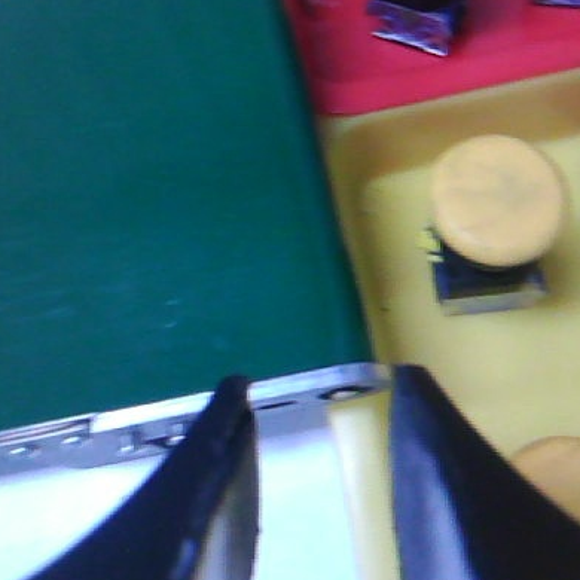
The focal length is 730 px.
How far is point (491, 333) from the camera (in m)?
0.264
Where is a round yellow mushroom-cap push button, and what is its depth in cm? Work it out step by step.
Pixel: (500, 192)
Opposite edges: (433, 201), (565, 201)
Size in the image = 565 - 433 = 132 px
True size ≈ 3.5 cm
Depth = focal length · true size / size in the image = 730 · 3.5 / 132 = 19.4 cm
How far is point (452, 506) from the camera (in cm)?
7.6
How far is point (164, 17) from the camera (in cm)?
24.4
